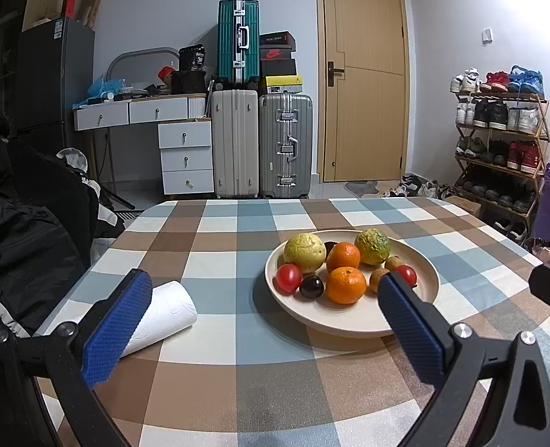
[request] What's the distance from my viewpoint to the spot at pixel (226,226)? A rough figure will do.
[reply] 0.51 m
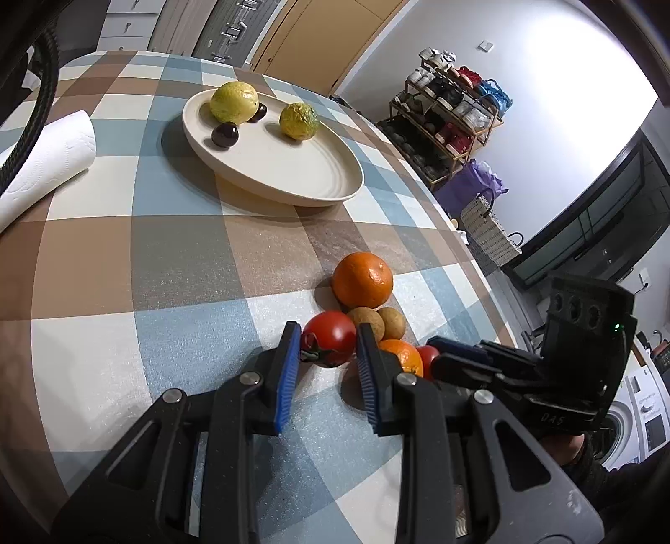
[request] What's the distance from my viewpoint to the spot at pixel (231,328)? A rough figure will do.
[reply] 0.15 m
